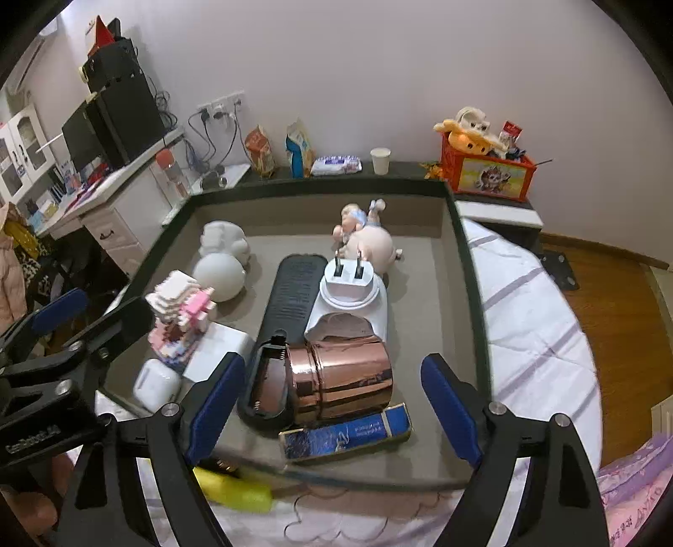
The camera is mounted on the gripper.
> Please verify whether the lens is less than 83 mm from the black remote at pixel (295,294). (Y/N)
N
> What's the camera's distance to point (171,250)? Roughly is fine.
~240 mm
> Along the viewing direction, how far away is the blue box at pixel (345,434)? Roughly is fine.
~122 mm
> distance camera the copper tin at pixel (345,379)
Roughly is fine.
~127 mm
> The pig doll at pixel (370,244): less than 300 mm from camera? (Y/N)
Y
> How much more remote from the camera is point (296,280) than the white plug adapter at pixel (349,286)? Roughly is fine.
~64 mm
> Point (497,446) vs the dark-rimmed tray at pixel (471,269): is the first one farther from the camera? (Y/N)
N
